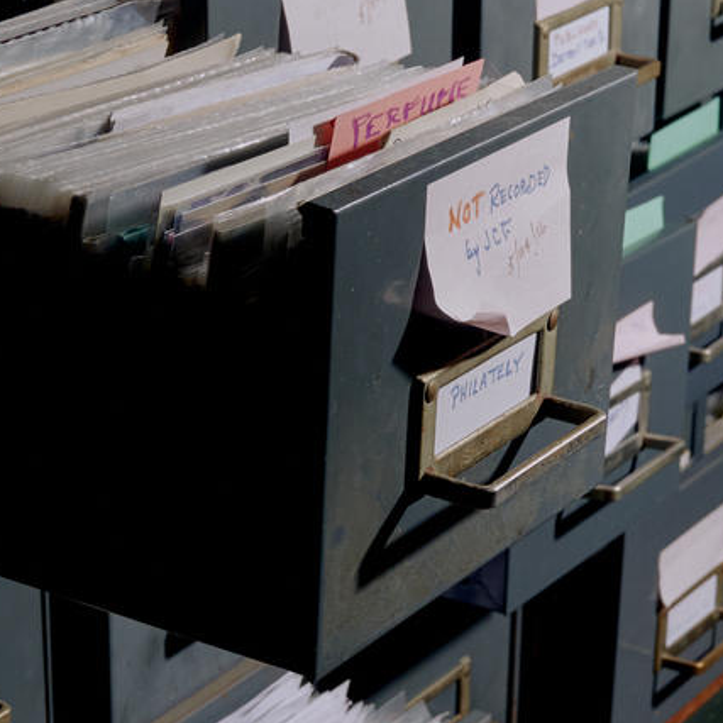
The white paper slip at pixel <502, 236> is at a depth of 1304 millimeters.
